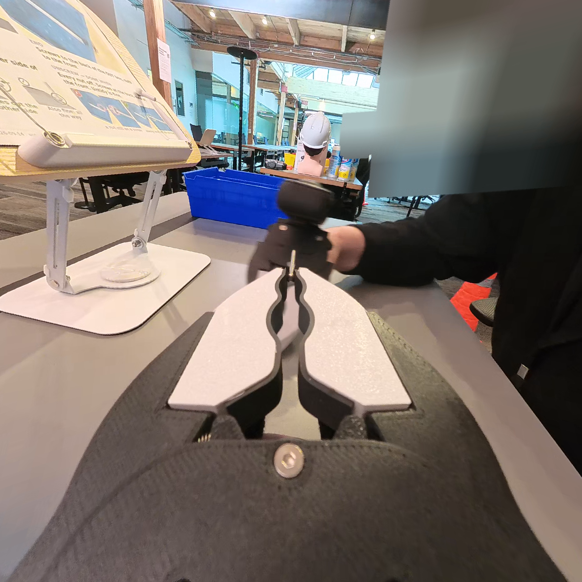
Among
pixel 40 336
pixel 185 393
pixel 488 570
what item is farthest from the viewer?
pixel 40 336

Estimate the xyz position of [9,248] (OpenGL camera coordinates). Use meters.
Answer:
(-0.440, 0.067, -0.381)

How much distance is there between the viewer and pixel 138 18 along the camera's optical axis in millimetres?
4869

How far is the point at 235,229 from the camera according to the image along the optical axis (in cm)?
60.3

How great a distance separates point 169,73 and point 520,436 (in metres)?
5.258

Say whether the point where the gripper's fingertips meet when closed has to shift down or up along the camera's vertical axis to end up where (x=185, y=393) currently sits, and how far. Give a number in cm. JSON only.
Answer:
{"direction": "down", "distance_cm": 3.8}

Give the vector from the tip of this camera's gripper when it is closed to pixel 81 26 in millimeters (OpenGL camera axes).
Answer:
(-255, 312, -155)

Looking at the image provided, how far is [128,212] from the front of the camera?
1.960 ft

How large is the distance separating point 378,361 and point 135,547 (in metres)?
0.066

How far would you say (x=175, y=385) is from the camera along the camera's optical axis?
0.222 ft

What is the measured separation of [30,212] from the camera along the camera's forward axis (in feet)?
8.032

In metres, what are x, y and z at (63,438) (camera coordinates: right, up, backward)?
(-0.161, -0.105, -0.173)

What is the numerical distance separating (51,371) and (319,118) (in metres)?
1.877

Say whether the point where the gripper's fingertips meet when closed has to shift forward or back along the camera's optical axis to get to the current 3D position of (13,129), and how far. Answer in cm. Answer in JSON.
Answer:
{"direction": "forward", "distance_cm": 3.8}

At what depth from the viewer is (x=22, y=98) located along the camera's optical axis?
0.198 m

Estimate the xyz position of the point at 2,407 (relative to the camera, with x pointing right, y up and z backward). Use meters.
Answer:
(-0.218, -0.088, -0.185)

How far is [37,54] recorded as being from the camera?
227 millimetres

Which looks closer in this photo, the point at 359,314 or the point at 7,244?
the point at 359,314

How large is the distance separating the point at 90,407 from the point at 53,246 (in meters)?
0.178

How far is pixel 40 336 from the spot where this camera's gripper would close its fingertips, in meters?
0.278

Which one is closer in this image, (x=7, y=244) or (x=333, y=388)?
(x=333, y=388)

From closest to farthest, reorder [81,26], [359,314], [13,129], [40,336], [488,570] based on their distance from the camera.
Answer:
[488,570], [359,314], [13,129], [40,336], [81,26]

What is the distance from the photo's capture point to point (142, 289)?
332 millimetres

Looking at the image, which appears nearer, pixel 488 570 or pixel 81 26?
pixel 488 570

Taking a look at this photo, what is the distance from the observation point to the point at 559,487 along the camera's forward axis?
7.55 inches

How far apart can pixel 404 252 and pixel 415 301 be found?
0.085 meters

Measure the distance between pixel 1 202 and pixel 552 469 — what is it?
13.611 ft
